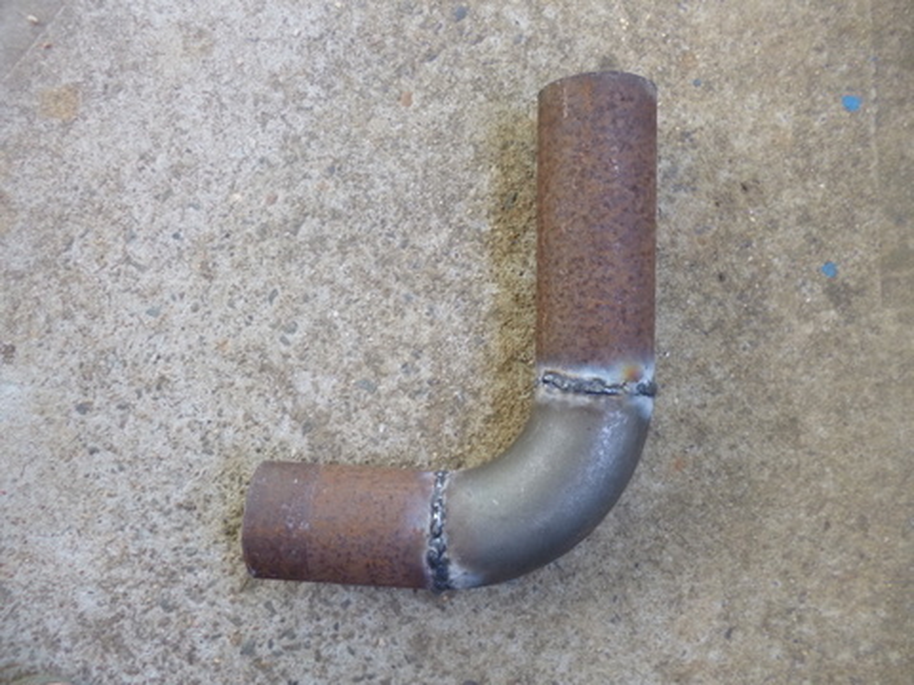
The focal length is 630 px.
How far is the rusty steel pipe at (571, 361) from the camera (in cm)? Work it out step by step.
Edge pixels: (643, 77), (265, 578)
True size ≈ 32.9 cm
Size in the image = √((643 - 265)² + (578 - 77)²) = 628 px
Depth = focal length × true size / size in the image = 630 × 32.9 / 628 = 33.0 cm
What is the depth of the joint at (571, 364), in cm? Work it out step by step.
Edge pixels: (640, 76), (261, 578)
True size ≈ 33.0 cm
Size in the image = √((640 - 261)² + (578 - 76)²) = 629 px
Depth = focal length × true size / size in the image = 630 × 33.0 / 629 = 33.1 cm
